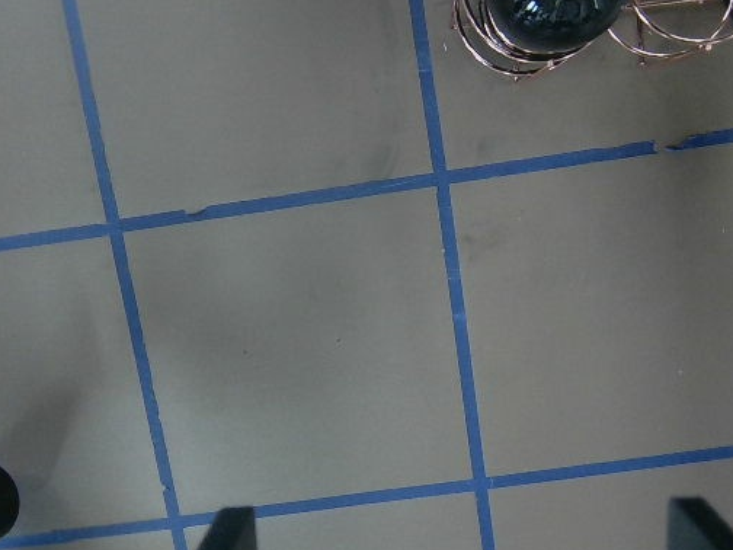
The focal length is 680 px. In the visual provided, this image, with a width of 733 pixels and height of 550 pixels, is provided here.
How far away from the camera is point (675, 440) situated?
50.9cm

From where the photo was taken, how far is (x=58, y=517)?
1.840 feet

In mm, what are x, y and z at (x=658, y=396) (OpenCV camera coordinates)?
(222, 93, 504)

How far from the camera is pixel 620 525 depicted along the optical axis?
20.65 inches

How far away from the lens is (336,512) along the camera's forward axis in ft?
1.776

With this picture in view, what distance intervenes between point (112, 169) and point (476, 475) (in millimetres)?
359

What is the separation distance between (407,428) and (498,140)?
0.750ft

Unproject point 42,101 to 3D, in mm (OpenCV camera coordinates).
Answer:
(-233, -126, 502)

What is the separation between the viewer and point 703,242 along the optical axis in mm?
481

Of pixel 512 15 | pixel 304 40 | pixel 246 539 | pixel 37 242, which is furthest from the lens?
pixel 37 242

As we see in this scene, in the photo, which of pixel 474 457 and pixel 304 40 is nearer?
pixel 304 40

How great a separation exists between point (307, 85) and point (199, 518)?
1.144ft

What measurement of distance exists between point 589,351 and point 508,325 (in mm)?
65

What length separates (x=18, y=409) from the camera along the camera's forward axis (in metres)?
0.546

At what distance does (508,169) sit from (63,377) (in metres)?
0.375

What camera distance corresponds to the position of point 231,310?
518 mm

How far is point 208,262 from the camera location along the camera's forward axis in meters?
0.513

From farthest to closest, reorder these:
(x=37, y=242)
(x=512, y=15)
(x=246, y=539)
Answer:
(x=37, y=242) → (x=512, y=15) → (x=246, y=539)

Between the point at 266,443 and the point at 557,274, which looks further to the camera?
the point at 266,443

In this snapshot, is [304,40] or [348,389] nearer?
[304,40]

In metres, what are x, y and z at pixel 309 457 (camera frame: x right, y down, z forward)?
(-0.045, 0.143, 0.535)

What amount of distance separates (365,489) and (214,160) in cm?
27.8

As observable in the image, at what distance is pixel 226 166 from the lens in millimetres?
499
